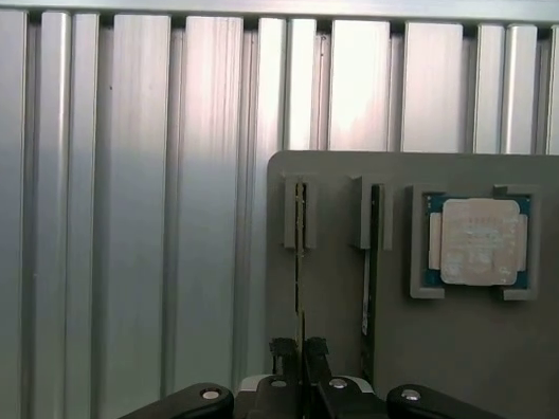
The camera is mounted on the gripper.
Input: Give me the range from the camera to the spot at pixel (x=213, y=362). [millimetres]
Output: 228 mm
Input: Depth to the grey holder seen at (x=338, y=313), please. [millimetres]
Output: 219 mm
Input: In three-dimensional space, how far apart are the spot at pixel (x=213, y=362) and the ram seen at (x=300, y=260)? [millimetres]
Output: 78 mm
Input: What distance separates the twin stick seen at (x=366, y=270) from the grey holder seen at (x=338, y=313)? [millimetres]
Output: 28 mm
Input: From the camera, how far is the twin stick seen at (x=366, y=270)? [millimetres]
Output: 215 mm
